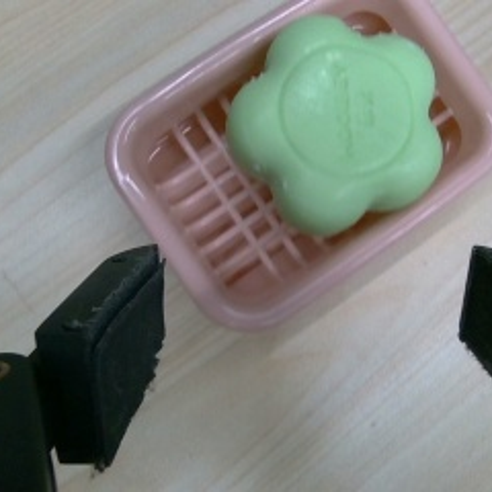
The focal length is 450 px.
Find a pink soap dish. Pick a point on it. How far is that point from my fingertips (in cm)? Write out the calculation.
Where the fingertips would meet: at (312, 275), depth: about 11.4 cm
Pink soap dish: at (255, 269), depth: about 16.1 cm
Ahead = object depth - fingertip depth = 16.1 - 11.4 = 4.7 cm
Right of the fingertips: about -1.7 cm
Down from the fingertips: about 0.1 cm
Total distance = sqrt(ahead^2 + right^2 + down^2) = sqrt(4.7^2 + (-1.7)^2 + 0.1^2) = 5.0 cm
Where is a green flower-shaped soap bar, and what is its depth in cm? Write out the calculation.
Location: (333, 138)
Edge pixels: (274, 39), (409, 202)
Span in pixels = sqrt((409 - 274)^2 + (202 - 39)^2) = 212 px
Actual span: about 6.3 cm
Distance = focal length * actual span / span in pixels = 450 * 6.3 / 212 = 13.4 cm
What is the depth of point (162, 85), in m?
0.145
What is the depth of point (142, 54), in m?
0.174
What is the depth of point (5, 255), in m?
0.166
